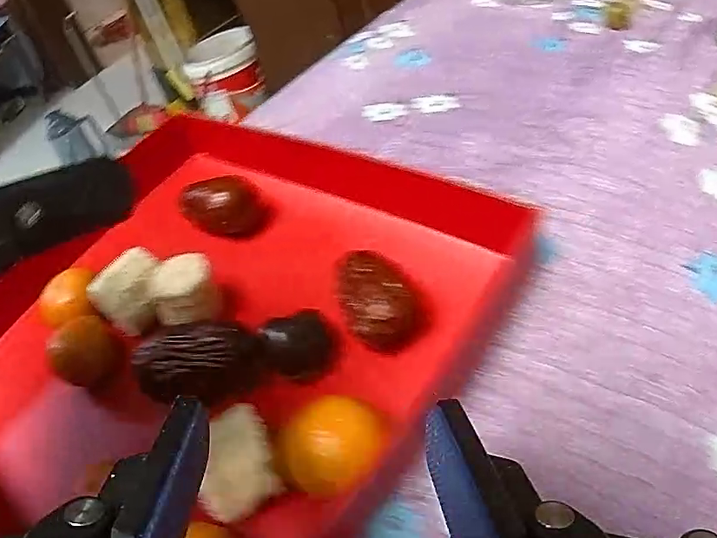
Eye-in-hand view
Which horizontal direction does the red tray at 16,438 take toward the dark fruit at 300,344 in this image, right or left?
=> right
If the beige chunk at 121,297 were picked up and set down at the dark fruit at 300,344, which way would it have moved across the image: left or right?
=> right
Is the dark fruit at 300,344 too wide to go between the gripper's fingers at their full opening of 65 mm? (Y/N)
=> N
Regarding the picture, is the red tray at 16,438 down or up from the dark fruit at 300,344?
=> down
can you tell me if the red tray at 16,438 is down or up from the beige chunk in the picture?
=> down
